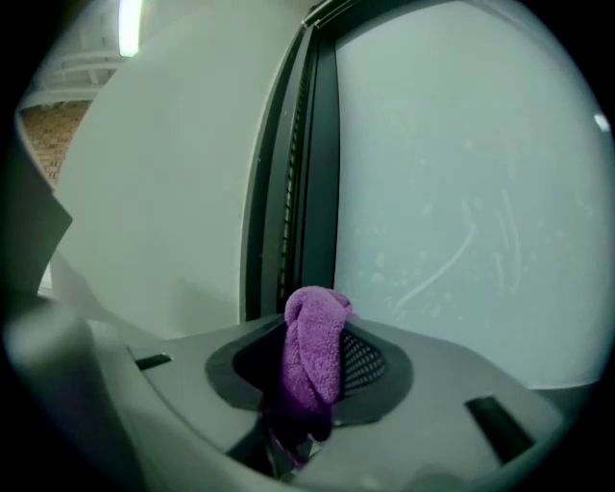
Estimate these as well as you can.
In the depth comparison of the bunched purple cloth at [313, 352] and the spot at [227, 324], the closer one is the bunched purple cloth at [313, 352].
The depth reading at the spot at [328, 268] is 173 millimetres.
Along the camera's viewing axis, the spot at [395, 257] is 128 millimetres out.
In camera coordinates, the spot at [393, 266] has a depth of 129 millimetres.
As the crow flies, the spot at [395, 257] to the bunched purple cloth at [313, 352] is 110 millimetres.
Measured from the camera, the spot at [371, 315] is 140 millimetres away.
